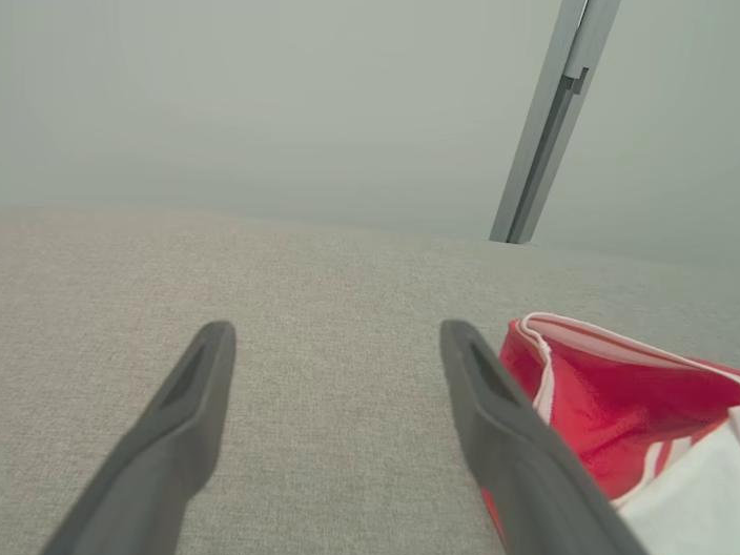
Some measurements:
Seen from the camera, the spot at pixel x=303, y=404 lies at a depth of 25.9 cm.
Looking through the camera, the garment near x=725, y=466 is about 19.0 cm away.
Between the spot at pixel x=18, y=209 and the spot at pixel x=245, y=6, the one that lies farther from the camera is the spot at pixel x=245, y=6.
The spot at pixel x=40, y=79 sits 66.9 cm from the camera.
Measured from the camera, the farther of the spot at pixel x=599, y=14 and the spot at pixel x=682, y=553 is the spot at pixel x=599, y=14.
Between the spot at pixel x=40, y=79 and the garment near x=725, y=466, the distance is 81.8 cm.
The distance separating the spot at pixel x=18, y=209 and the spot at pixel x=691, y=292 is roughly 58.3 cm.
